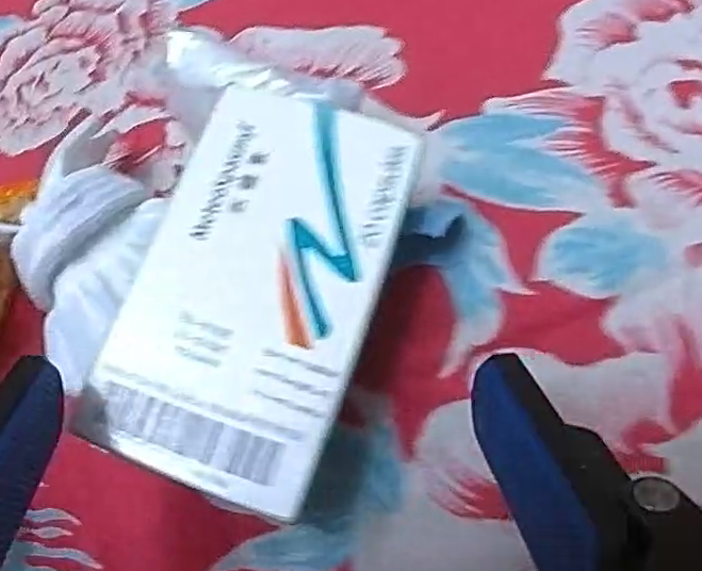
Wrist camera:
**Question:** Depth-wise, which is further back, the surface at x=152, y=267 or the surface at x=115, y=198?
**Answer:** The surface at x=115, y=198.

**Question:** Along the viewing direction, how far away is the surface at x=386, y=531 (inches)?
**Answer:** 5.8 inches.

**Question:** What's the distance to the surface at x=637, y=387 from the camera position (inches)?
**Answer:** 5.7 inches.

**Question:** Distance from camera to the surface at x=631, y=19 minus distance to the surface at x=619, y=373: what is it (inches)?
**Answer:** 1.6 inches.

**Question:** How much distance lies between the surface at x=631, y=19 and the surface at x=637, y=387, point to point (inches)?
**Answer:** 4.7 inches.

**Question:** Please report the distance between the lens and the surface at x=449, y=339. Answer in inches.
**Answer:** 6.4 inches.

